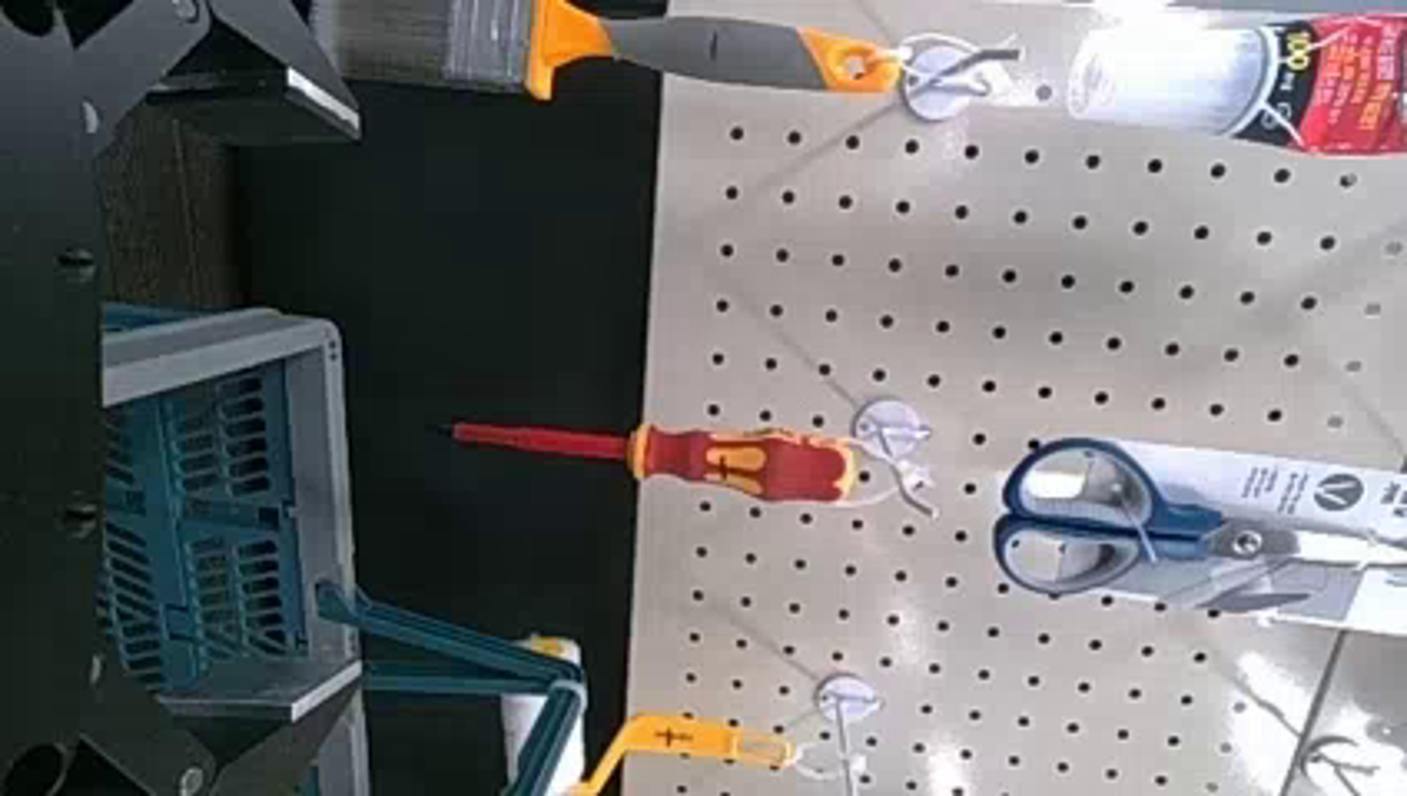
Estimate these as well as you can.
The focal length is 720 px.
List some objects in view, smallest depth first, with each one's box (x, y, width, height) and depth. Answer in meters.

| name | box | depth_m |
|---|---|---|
| yellow plastic tool | [524, 0, 379, 100] | 0.274 |
| blue scissors | [996, 438, 411, 159] | 0.297 |
| red screwdriver | [445, 425, 414, 79] | 0.316 |
| teal plastic crate | [100, 362, 205, 328] | 0.325 |
| white pegboard | [630, 0, 777, 796] | 0.363 |
| white hook | [853, 398, 86, 119] | 0.388 |
| yellow plastic tool | [571, 713, 229, 83] | 0.400 |

